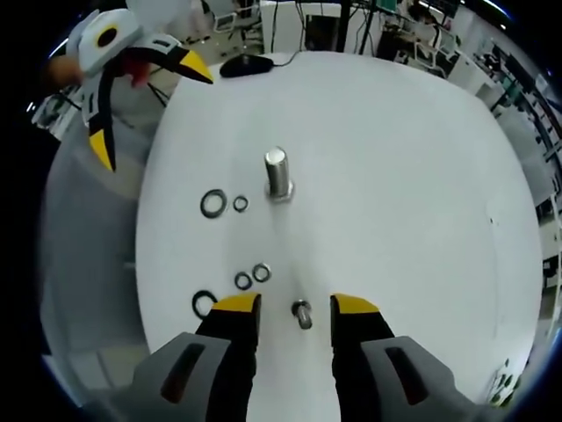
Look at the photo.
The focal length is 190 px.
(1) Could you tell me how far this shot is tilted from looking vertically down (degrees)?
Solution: 20
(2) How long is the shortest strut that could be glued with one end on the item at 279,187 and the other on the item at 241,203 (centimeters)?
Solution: 2.3
